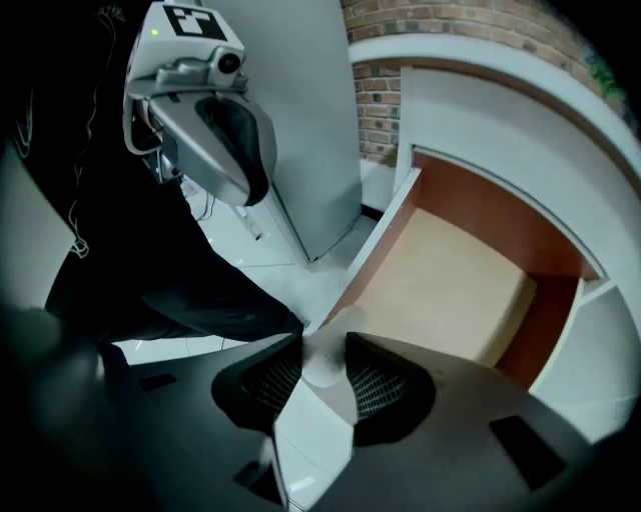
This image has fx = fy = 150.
For this image, determine the depth of the open drawer at <386, 239>.
A) 295 mm B) 143 mm C) 99 mm D) 205 mm
-> D
From where the camera stands, is the spot at pixel <353, 234> or the spot at pixel <316, 237> closer?
A) the spot at pixel <353, 234> B) the spot at pixel <316, 237>
-> B
So how far away from us is the spot at pixel <254, 131> in this picture?
A) 17 mm B) 159 mm C) 36 mm D) 76 mm
-> D
